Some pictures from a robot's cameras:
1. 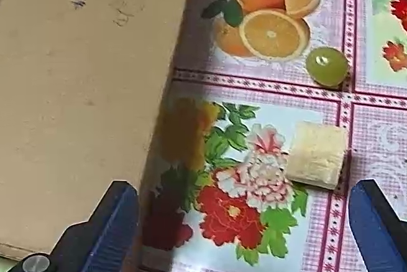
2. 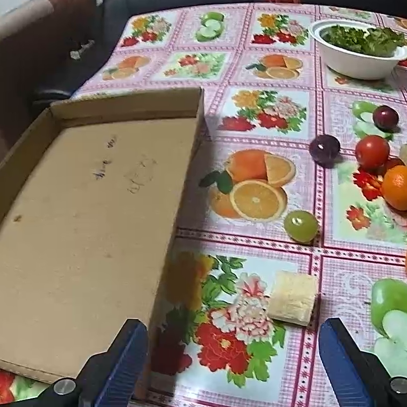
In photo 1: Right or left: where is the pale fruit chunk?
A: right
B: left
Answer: A: right
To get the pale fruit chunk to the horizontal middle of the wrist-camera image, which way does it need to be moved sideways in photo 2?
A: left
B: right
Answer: A: left
